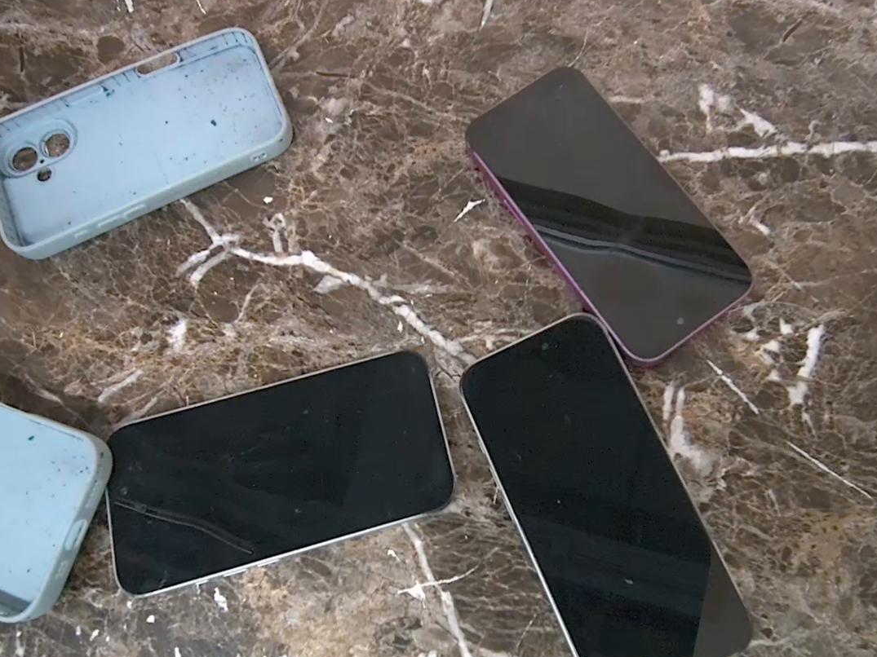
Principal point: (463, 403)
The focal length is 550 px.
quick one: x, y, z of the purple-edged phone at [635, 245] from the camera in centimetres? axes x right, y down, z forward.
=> (7.7, -7.1, 25.3)
